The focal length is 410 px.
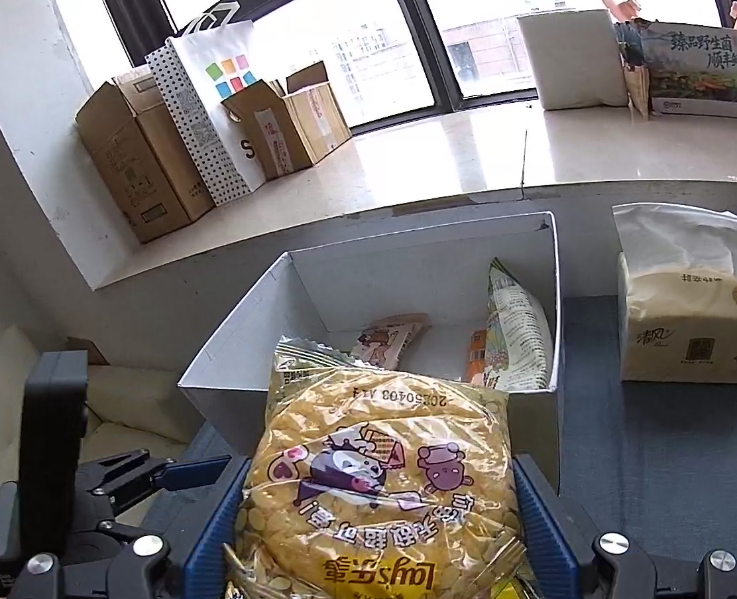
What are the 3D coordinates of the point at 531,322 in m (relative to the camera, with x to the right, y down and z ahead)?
(0.125, 0.015, 0.296)

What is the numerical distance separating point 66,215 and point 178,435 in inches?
23.27

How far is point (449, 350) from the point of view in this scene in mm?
395

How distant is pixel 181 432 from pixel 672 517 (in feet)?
3.072

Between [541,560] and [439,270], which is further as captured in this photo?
[439,270]

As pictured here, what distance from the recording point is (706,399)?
23.8cm

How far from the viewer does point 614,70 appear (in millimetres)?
510

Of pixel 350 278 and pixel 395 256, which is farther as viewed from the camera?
pixel 350 278

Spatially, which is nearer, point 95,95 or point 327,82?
point 95,95

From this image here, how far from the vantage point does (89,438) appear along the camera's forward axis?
3.378ft

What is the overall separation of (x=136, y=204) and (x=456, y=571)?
3.273ft

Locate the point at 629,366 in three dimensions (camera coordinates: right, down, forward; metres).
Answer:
(0.210, 0.047, 0.277)

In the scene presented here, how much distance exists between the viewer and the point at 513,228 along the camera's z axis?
343 millimetres

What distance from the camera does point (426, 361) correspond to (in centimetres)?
39.4

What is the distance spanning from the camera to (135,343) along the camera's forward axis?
0.866 metres

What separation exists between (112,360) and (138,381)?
22.6 centimetres

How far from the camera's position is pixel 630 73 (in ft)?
1.482

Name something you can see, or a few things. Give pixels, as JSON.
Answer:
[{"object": "white box", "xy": [553, 310]}]
